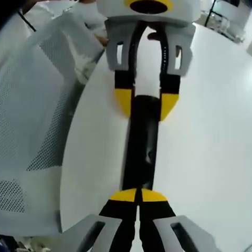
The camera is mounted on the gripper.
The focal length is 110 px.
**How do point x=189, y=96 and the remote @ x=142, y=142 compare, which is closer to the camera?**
remote @ x=142, y=142

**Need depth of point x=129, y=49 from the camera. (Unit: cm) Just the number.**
9.8

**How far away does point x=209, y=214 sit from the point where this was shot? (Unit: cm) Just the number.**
9.6

